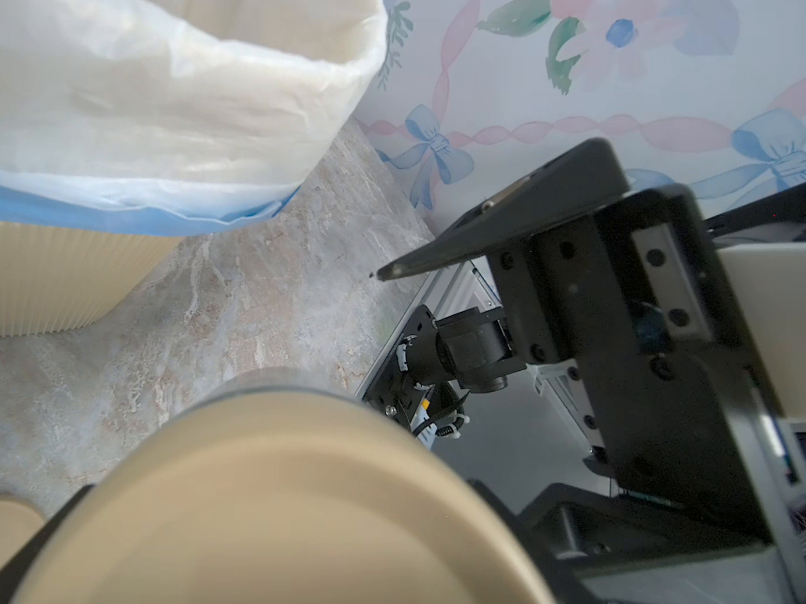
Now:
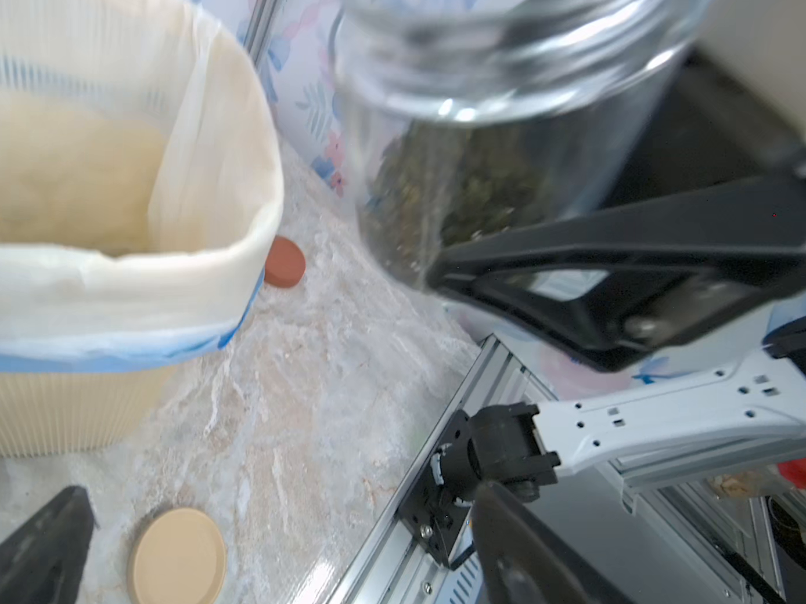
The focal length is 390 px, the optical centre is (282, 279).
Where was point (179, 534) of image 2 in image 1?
[164, 418]
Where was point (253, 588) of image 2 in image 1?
hidden
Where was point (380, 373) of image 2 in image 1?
[356, 267]
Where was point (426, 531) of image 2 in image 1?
[390, 410]
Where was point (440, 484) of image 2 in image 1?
[404, 371]
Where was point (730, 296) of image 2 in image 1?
moved
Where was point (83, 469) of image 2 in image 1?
[52, 353]
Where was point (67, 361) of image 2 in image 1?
[96, 211]
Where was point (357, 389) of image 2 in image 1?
[334, 281]
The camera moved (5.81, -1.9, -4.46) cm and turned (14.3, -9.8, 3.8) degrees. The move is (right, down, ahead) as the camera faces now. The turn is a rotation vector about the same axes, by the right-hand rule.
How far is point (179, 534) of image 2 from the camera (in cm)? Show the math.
Match in image 1: (164, 418)
Lens distortion: small, but non-square pixels can throw off triangulation
Estimated depth: about 35.6 cm
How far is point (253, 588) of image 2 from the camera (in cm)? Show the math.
Match in image 1: hidden, so can't triangulate
Estimated depth: about 35.7 cm
